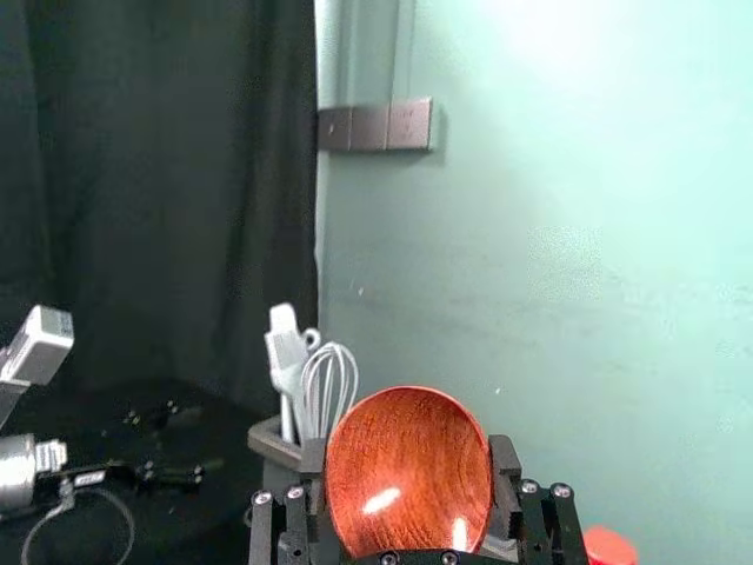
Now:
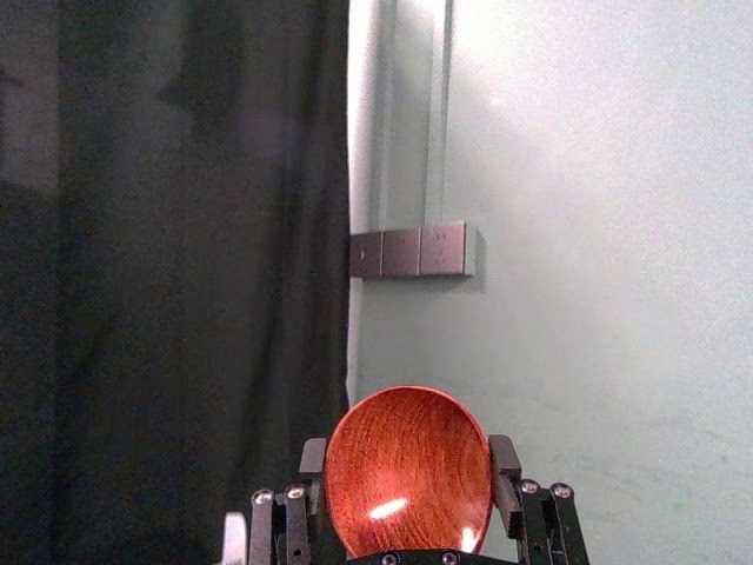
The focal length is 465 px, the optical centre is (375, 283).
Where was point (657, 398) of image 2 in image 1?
[579, 252]
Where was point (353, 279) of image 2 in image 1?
[321, 152]
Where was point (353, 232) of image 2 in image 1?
[322, 107]
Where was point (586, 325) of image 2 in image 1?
[530, 193]
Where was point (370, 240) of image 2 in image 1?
[338, 115]
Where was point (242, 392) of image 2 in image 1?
[220, 254]
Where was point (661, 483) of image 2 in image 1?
[575, 316]
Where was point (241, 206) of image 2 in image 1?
[213, 71]
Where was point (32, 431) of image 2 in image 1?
[30, 281]
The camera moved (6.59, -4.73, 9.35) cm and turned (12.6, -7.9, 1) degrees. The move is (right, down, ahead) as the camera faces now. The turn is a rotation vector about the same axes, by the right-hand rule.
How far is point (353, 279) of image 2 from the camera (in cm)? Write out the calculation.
Match in image 1: (321, 152)
Lens distortion: small
Without the rotation = (321, 152) rotated by (-12.6, 7.9, -1) degrees = (385, 259)
Shift in x = 385 - 353 = 32 px
Pixels from centre = 385 - 375 = 10 px
Depth = (focal length · move right - pixels from centre · move ahead) / shift = (465 · 6.59 - 10 · 9.35) / 32 = (3064.35 - 93.5) / 32 = 2970.85 / 32 = 92.8 cm
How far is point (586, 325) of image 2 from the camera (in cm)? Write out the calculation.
Match in image 1: (530, 193)
Lens distortion: small
Without the rotation = (530, 193) rotated by (-12.6, 7.9, -1) degrees = (601, 291)
Shift in y = 291 - 325 = -34 px
Pixels from centre = 291 - 283 = 8 px
Depth = (focal length · move down - pixels from centre · move ahead) / shift = (465 · (-4.73) - 8 · 9.35) / (-34) = (-2199.45 - 74.8) / (-34) = -2274.25 / (-34) = 66.9 cm
